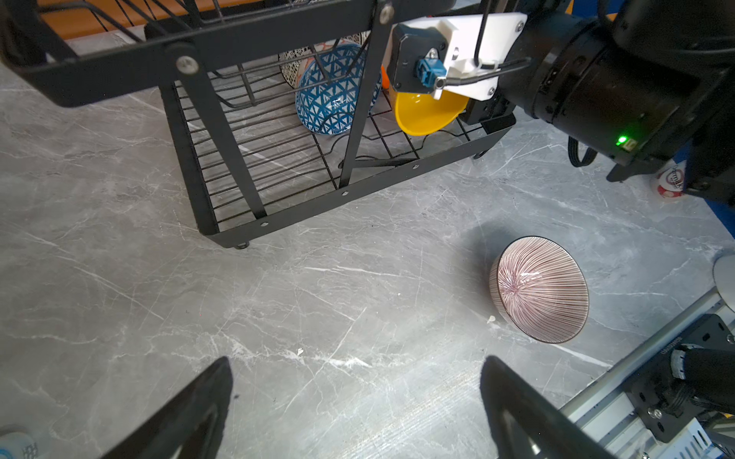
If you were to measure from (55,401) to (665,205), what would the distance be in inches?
33.48

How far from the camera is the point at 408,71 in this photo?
0.167m

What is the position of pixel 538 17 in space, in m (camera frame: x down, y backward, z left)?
(-0.133, -0.175, -0.122)

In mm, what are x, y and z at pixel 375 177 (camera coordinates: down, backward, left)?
(-52, -298, -17)

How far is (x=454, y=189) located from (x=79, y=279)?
0.478 m

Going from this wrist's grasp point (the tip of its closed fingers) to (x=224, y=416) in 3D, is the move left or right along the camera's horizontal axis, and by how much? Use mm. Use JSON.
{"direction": "left", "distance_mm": 46}

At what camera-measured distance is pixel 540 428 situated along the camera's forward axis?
7.0 cm

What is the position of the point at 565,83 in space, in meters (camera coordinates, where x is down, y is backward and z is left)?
(-0.085, -0.164, -0.131)

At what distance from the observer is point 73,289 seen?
11.18 inches

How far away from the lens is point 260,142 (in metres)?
0.365

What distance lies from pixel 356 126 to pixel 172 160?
0.283 metres

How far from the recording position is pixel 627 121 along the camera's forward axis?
0.146 metres

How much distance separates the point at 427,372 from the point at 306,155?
30.9 centimetres

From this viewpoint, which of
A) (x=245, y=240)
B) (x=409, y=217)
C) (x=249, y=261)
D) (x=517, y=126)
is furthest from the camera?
(x=517, y=126)

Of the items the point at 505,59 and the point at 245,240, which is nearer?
the point at 505,59

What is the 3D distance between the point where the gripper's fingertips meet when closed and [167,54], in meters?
0.137

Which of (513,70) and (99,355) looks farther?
(99,355)

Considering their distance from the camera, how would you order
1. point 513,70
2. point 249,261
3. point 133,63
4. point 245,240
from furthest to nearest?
point 249,261, point 245,240, point 513,70, point 133,63

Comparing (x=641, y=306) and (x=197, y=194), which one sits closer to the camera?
(x=197, y=194)

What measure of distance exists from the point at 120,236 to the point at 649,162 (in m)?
0.487

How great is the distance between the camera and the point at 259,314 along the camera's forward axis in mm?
302

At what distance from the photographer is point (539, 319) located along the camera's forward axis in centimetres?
31.8

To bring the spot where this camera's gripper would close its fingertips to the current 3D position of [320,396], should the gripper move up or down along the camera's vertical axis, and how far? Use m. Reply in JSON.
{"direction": "down", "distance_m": 0.128}

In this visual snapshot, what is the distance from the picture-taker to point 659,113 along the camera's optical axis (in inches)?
5.40

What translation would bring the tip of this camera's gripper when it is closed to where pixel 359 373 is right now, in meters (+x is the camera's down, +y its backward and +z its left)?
(0.110, -0.202, 0.001)

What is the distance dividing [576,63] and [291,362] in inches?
13.61

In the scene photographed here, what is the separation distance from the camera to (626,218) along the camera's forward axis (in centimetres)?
40.9
